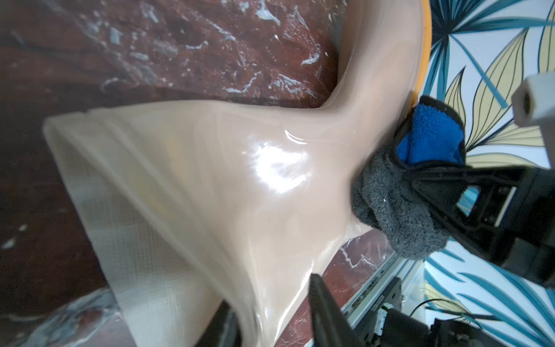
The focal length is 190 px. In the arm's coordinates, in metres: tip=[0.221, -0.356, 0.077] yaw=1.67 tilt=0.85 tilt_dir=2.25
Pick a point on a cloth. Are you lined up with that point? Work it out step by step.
Cloth: pixel (396, 204)
Going straight down, the gripper lands at: (217, 245)
Offset right in the image ≈ 0.134 m
Offset up in the image ≈ 0.021 m
Image right, in the arm's axes = (cos(yaw), sin(yaw)) = (cos(1.67), sin(1.67)) = (-0.099, 0.995)
Image up, in the arm's axes = (-sin(yaw), cos(yaw)) = (-0.995, -0.099)
Move = offset right * image right + offset up * image up = 0.134 * (-0.099, 0.995) + 0.021 * (-0.995, -0.099) = (-0.034, 0.131) m
New position = tip + move = (0.221, -0.356) + (-0.034, 0.131) = (0.187, -0.225) m
Distance to move = sqrt((-0.034)^2 + 0.131^2) = 0.135 m
Lined up (within 0.02 m)? 0.135 >= 0.02, so no
